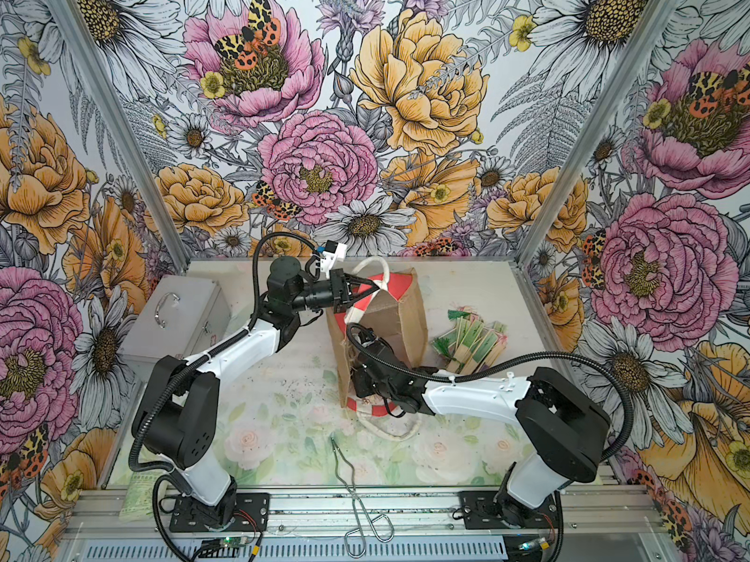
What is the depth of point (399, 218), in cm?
114.6
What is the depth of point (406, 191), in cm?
107.2
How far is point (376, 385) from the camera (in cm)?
75.1
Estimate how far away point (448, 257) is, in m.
1.291
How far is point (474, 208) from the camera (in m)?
1.128
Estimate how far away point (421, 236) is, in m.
1.205
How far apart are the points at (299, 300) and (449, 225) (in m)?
0.686
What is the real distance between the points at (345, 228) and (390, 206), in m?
0.163
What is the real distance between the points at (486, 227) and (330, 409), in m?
0.772
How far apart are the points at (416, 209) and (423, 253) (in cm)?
20.0
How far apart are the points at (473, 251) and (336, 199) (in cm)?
53.0
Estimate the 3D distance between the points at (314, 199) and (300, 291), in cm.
49.3
